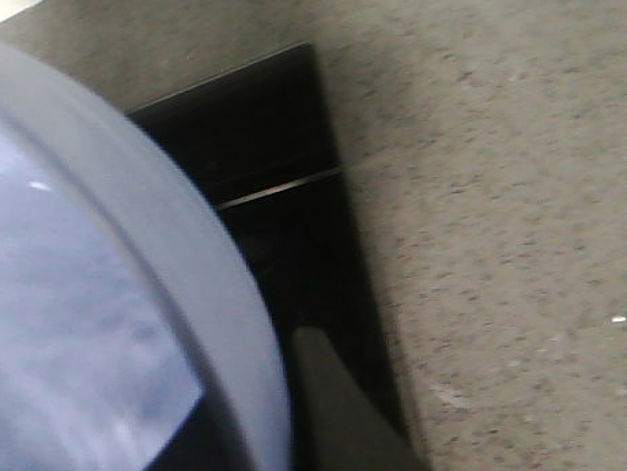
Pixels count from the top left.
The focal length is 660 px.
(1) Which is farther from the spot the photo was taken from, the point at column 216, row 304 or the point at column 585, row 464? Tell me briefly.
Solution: The point at column 585, row 464 lies farther out.
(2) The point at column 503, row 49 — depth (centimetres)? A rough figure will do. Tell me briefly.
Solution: The point at column 503, row 49 sits about 33 cm away.
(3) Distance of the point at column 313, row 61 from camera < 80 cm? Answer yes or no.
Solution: yes
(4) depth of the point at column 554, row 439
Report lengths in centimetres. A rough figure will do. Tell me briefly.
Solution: I'd say 31 cm.
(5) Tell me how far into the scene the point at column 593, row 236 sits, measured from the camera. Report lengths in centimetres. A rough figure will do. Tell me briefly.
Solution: The camera is 30 cm from the point at column 593, row 236.
